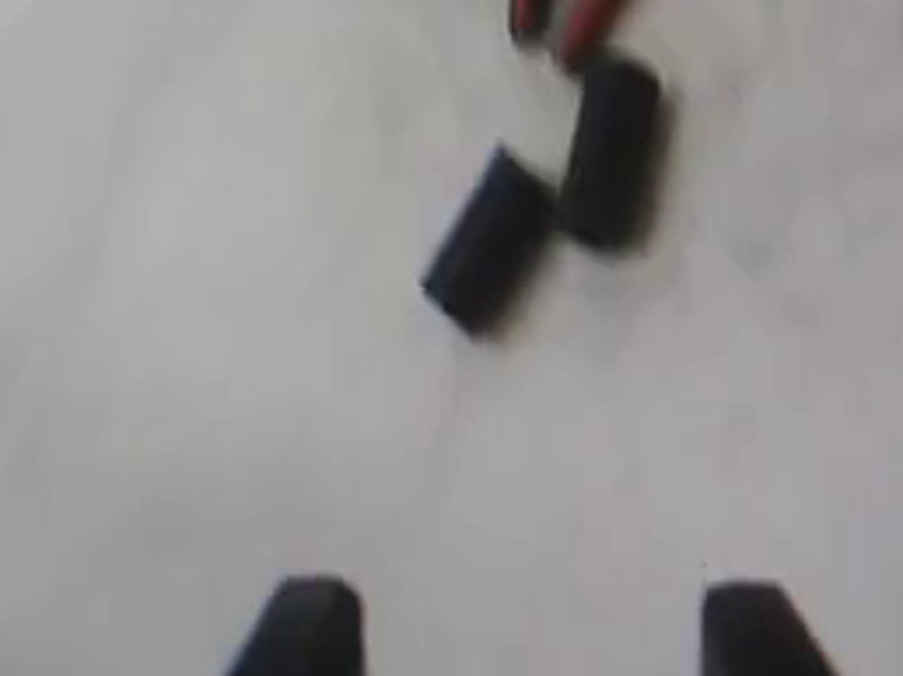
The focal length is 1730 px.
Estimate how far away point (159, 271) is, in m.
0.41
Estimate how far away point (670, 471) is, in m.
0.33
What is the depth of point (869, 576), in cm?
30.2
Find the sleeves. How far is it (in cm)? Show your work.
Position in the image: (610, 152)
Edge pixels: (594, 246), (631, 60)
Apparent size = sqrt((631 - 594)**2 + (246 - 60)**2) = 190 px
Actual size ~ 3.8 cm
Depth = focal length * actual size / apparent size = 1730 * 3.8 / 190 = 34.6 cm
